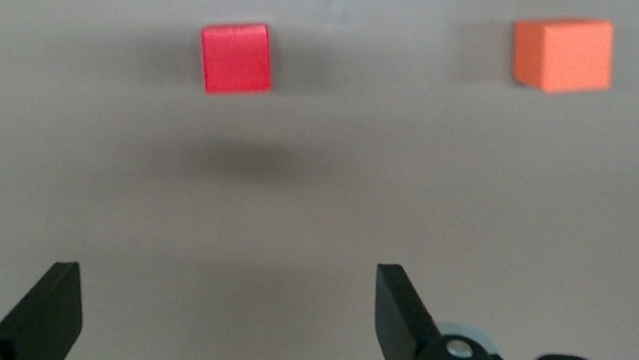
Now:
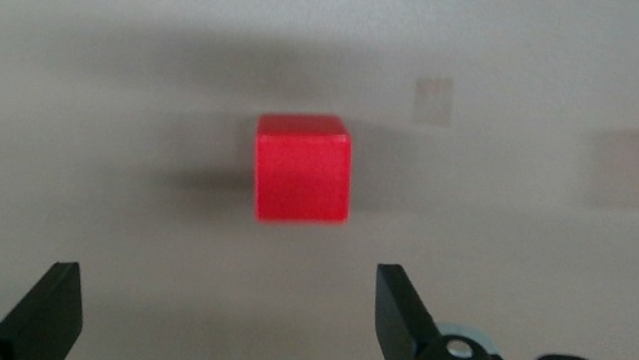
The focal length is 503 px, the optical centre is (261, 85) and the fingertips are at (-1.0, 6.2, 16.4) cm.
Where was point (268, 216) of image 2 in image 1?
[213, 91]
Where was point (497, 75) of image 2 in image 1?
out of view
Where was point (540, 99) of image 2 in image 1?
[415, 1]
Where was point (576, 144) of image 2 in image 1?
[444, 35]
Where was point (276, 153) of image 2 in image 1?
[215, 44]
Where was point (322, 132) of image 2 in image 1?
[248, 27]
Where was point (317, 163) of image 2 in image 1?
[245, 49]
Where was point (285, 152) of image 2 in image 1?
[222, 43]
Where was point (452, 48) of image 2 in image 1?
out of view
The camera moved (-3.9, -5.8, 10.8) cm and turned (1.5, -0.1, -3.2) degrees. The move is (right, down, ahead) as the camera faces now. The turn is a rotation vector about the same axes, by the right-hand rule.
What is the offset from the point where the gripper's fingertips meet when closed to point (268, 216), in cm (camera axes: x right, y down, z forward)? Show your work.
Match in image 1: (213, 91)
Lens distortion: small
With the camera's turn undone = (213, 91) rotated by (-1.5, 0.1, 3.2) degrees = (213, 102)
Disparity in y = 102 - 216 = -114 px
Pixels from centre = 102 - 85 = 17 px
Depth = (focal length × move down - pixels from centre × move ahead) / disparity = (503 × (-5.8) - 17 × 10.8) / (-114) = (-2917.4 - 183.6) / (-114) = -3101 / (-114) = 27.2 cm
Right of the camera = (x - centre x) × depth / focal length = (268 - 261) × 27.2 / 503 = 0.4 cm
Down from the camera = (y - centre y) × depth / focal length = (216 - 85) × 27.2 / 503 = 7.1 cm
From the fingertips = (right, down, depth) - fingertips = (0.4, 7.1, 27.2) - (-1.0, 6.2, 16.4) = (1.4, 0.9, 10.8) cm
Between the fingers? no
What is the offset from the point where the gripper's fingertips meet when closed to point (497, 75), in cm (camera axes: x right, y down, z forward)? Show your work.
Match in image 1: out of view, so can't triangulate
Depth by eye ≈ 29.9 cm
Right of the camera = (x - centre x) × depth / focal length = (497 - 261) × 29.9 / 503 = 14.0 cm
Down from the camera = (y - centre y) × depth / focal length = (75 - 85) × 29.9 / 503 = -0.6 cm
From the fingertips = (right, down, depth) - fingertips = (14.0, -0.6, 29.9) - (-1.0, 6.2, 16.4) = (15.0, -6.8, 13.5) cm
Between the fingers? no
